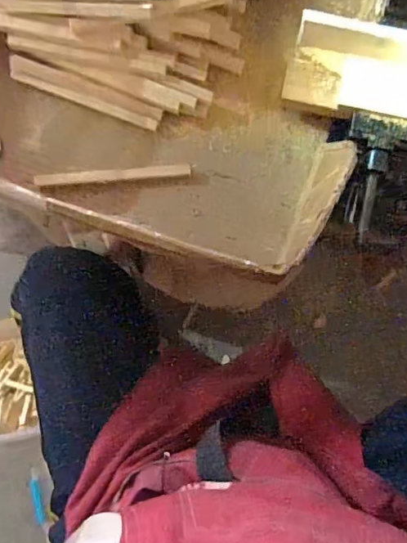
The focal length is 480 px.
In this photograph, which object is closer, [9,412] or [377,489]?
[377,489]

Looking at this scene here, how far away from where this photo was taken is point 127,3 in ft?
1.583

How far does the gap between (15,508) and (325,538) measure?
111.6cm

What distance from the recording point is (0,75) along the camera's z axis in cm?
55.5

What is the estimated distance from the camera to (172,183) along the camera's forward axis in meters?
0.526

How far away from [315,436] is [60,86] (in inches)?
17.86

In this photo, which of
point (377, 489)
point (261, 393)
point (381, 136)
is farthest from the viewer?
point (261, 393)

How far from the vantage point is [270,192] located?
0.528 metres

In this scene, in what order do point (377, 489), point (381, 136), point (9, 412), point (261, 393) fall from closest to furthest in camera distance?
point (377, 489) → point (381, 136) → point (261, 393) → point (9, 412)

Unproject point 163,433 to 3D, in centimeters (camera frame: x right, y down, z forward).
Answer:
(-4.3, 19.0, 54.4)

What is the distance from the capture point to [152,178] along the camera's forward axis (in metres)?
0.526

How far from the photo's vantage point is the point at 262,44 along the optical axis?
0.542 m

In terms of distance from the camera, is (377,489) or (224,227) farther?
(224,227)

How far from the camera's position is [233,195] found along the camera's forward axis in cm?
52.9

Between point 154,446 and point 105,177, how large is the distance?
11.82 inches

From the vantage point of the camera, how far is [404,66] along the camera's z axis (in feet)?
1.531

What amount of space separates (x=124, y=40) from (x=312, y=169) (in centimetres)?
22.9

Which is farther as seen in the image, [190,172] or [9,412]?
[9,412]

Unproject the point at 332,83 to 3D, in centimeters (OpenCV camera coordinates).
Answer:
(13.7, -19.1, 50.8)

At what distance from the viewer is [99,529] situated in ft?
0.964

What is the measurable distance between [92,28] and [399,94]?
1.010ft

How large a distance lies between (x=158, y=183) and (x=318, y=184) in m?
0.171

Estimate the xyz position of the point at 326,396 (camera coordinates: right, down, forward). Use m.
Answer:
(0.140, 0.142, 0.514)
